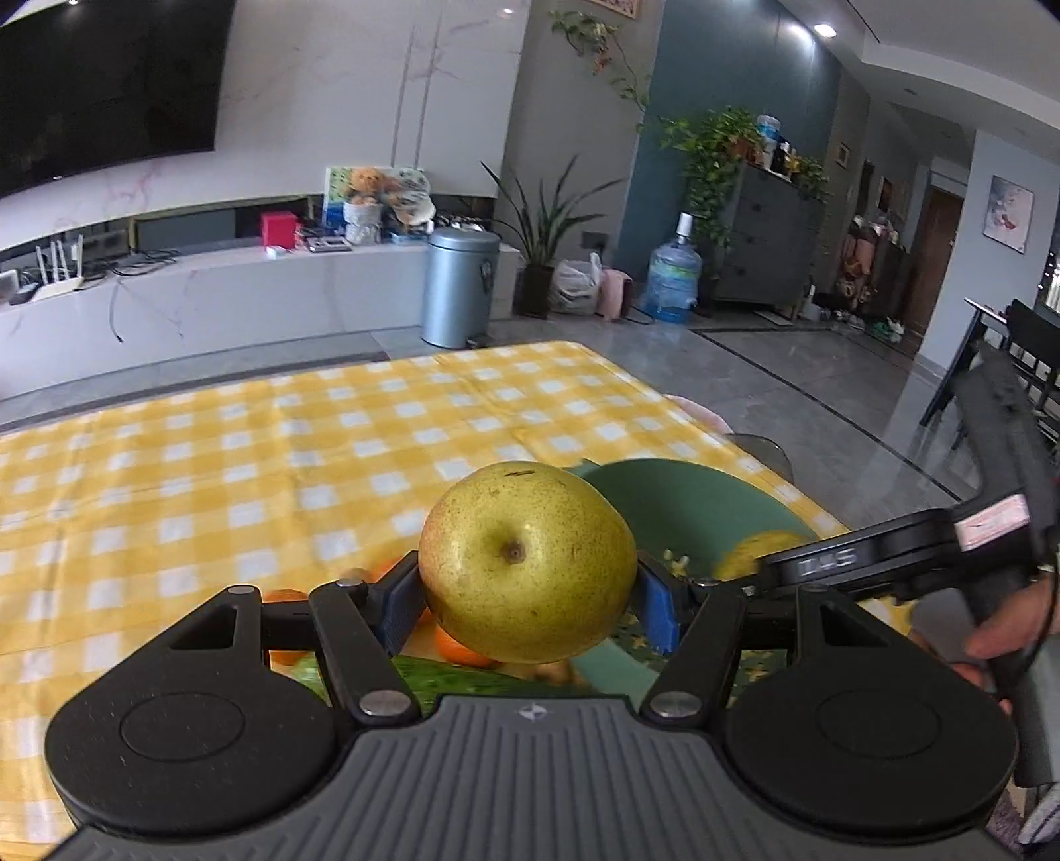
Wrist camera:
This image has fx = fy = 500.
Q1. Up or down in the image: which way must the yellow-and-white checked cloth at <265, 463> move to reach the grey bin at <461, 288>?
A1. up

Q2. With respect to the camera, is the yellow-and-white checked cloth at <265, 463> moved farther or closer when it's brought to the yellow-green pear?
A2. closer

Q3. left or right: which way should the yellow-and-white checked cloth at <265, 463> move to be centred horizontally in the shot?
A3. right

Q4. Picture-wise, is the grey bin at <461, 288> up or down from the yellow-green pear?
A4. up

